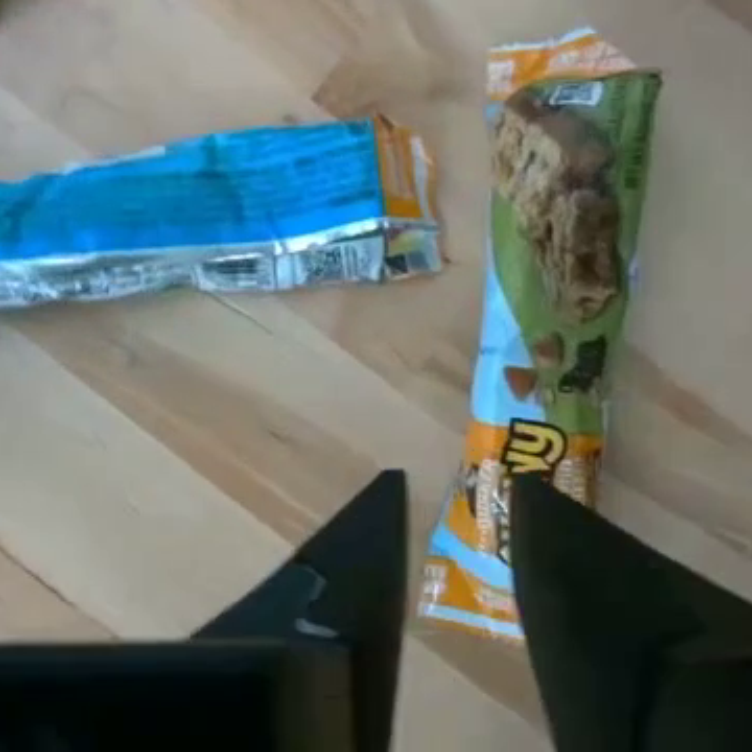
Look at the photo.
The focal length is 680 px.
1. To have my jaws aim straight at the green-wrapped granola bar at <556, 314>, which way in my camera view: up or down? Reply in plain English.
In image space, the end effector points at the green-wrapped granola bar at <556, 314> after moving up.
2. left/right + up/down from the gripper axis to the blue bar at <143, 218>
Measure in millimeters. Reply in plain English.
The alignment correction needed for the blue bar at <143, 218> in gripper coordinates is 67 mm left and 38 mm up.
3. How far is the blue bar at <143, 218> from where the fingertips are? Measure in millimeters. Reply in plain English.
The straight-line distance between the gripper tips and the blue bar at <143, 218> is 95 mm.
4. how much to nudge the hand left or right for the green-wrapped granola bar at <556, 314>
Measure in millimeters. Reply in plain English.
The lateral offset of the green-wrapped granola bar at <556, 314> from the gripper fingertips is 25 mm right.
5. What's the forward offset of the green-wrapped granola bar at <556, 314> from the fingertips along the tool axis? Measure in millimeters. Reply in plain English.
The fingertips would draw even with the green-wrapped granola bar at <556, 314> after a forward move of 48 mm.
